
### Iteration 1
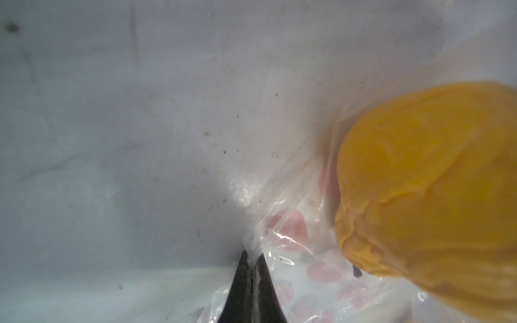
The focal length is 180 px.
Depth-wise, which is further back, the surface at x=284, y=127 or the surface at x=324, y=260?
the surface at x=324, y=260
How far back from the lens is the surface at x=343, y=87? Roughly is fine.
7 centimeters
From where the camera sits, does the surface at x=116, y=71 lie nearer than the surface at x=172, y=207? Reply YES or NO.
YES

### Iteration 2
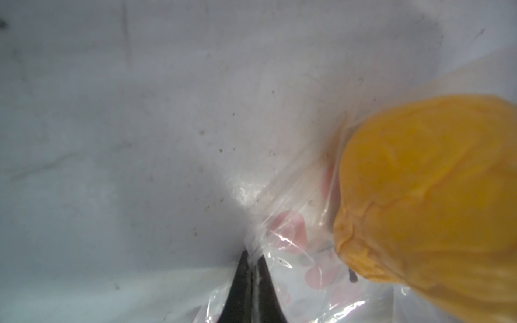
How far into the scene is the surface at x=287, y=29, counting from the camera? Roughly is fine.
6 centimeters
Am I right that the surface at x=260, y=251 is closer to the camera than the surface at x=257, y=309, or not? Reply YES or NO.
NO
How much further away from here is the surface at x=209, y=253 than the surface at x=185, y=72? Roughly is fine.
3 centimeters
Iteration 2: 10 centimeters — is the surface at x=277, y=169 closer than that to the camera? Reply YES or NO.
YES
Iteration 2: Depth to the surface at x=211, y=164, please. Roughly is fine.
7 centimeters
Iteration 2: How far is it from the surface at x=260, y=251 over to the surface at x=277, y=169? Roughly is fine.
4 centimeters
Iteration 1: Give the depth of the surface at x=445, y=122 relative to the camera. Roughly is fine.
6 centimeters
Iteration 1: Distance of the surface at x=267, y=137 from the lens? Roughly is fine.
7 centimeters
